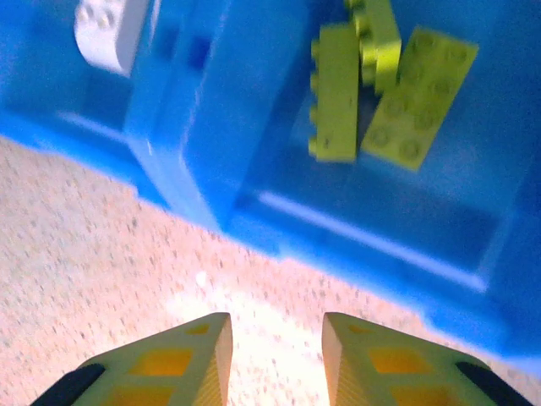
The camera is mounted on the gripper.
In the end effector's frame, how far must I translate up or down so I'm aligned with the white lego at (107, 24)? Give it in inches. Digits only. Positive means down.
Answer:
-3.3
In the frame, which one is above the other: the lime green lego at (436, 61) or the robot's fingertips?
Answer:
the lime green lego at (436, 61)
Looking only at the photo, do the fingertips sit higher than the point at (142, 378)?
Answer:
yes
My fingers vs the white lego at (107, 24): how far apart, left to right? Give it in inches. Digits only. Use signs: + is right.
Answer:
-4.0
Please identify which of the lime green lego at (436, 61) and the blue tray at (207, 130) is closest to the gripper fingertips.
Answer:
blue tray
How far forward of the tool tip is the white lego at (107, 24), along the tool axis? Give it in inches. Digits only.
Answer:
6.3
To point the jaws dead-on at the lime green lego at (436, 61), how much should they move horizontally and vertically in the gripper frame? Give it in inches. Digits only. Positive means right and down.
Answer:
[3.0, -2.6]
